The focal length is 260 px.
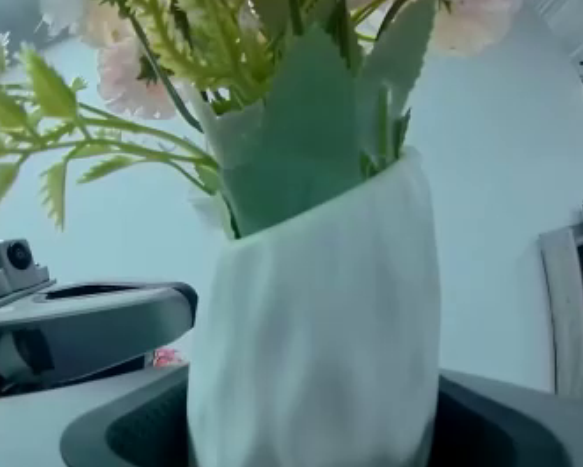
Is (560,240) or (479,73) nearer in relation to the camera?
(560,240)

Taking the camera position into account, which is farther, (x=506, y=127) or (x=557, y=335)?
(x=506, y=127)

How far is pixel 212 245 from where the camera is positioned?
26.96 inches

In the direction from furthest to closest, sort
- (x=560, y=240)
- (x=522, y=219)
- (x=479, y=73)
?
(x=479, y=73)
(x=522, y=219)
(x=560, y=240)

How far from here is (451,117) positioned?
30.67 inches

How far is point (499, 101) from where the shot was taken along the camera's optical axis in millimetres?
803

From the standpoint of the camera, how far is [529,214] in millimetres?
718

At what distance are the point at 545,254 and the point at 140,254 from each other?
4.059ft

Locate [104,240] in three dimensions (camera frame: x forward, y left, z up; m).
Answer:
(0.691, 0.537, -0.017)

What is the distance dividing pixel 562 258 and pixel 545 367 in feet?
1.29

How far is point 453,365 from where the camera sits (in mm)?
632

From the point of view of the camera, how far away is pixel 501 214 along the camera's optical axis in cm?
71.7

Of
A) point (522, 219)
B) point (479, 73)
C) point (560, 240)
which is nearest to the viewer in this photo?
point (560, 240)

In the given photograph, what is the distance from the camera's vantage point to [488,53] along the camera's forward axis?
0.85 meters

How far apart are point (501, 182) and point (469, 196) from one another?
0.16 meters

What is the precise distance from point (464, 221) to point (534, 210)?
33.5cm

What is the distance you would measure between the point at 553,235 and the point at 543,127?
54.0 centimetres

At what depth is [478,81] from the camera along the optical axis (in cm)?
81.6

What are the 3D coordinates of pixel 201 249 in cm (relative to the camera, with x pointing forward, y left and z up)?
(68.6, 23.6, -4.1)

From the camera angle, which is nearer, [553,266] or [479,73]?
[553,266]

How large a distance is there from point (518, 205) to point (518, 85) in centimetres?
59.0

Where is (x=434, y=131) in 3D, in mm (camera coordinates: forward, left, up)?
(766, -459, 339)

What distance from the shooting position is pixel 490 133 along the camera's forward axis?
773 millimetres
